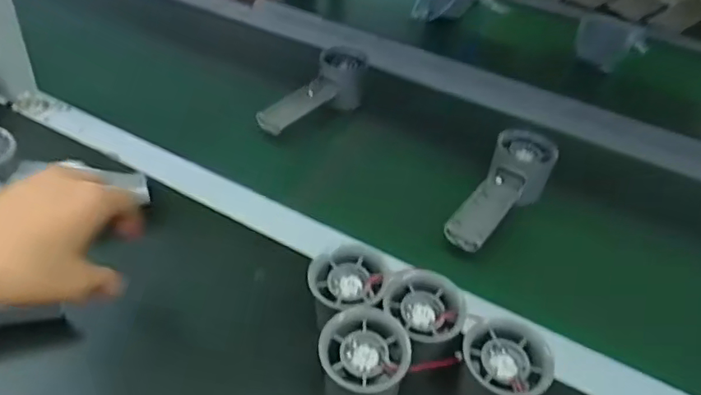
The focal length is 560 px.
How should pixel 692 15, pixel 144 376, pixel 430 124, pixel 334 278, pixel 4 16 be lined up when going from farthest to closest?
1. pixel 692 15
2. pixel 430 124
3. pixel 4 16
4. pixel 144 376
5. pixel 334 278

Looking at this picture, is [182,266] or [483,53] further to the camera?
[483,53]

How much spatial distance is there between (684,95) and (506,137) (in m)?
0.46

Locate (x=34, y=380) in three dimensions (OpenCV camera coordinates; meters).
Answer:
(-0.225, 0.130, 0.398)

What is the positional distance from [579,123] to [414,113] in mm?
198

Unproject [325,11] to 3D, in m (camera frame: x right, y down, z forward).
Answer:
(-0.052, -0.389, 1.169)

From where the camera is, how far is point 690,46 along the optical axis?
0.83 meters

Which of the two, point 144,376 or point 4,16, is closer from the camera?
point 144,376

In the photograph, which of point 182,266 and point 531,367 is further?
point 182,266

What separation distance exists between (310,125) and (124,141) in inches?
7.54

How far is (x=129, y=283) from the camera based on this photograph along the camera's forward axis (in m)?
0.46

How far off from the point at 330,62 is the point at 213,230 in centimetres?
25.2

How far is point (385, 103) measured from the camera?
702mm

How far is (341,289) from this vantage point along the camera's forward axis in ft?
1.29

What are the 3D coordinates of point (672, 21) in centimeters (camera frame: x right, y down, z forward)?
(54.4, -29.7, 94.7)

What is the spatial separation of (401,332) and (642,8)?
87.6cm

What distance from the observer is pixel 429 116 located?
689 mm

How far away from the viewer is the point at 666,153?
62.8 centimetres

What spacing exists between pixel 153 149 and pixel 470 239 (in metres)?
0.32

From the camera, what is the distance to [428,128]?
695 millimetres

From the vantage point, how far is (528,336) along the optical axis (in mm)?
367

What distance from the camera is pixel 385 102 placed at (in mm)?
701

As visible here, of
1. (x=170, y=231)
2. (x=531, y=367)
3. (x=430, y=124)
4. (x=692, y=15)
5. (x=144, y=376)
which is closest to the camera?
(x=531, y=367)
